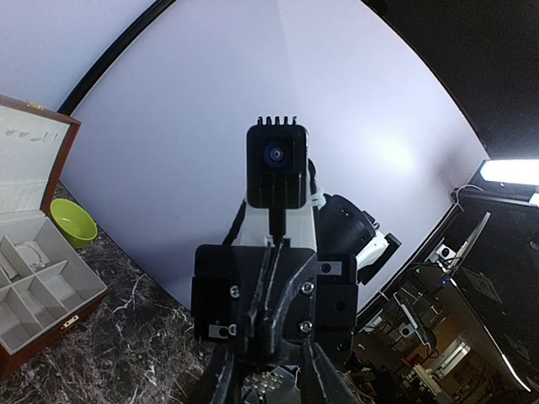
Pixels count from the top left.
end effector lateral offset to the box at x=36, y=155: 341 mm left
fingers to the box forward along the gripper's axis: 272 mm
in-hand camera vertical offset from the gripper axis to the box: 16 mm up
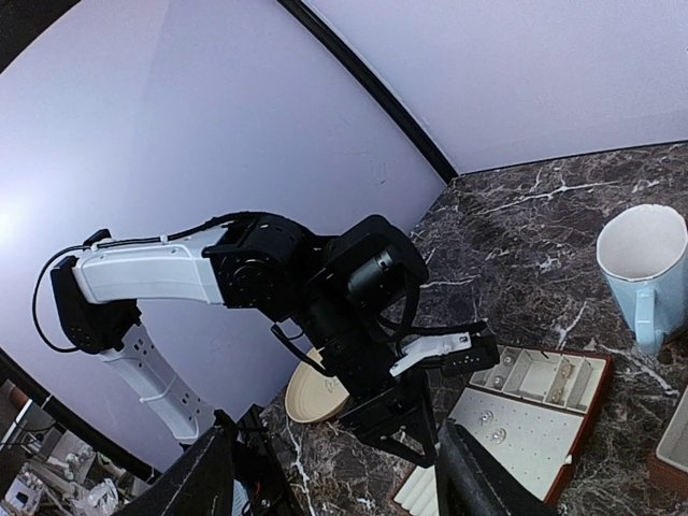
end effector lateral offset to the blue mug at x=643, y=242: 265 mm right
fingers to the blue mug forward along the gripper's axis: 161 mm
